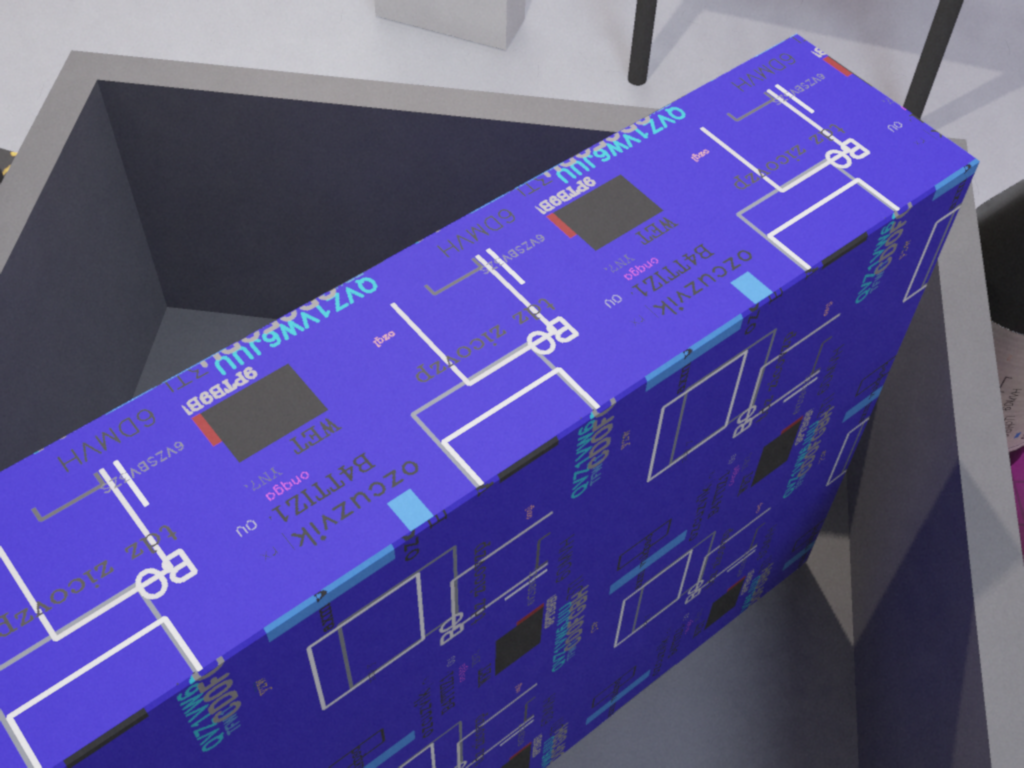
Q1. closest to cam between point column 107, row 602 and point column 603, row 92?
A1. Measured from the camera, the closer of point column 107, row 602 and point column 603, row 92 is point column 107, row 602.

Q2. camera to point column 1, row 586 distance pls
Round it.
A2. Measured from the camera, point column 1, row 586 is 22 cm away.

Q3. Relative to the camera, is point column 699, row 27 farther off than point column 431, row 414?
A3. Yes.

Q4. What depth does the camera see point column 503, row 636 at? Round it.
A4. In this image, the depth of point column 503, row 636 is roughly 29 cm.

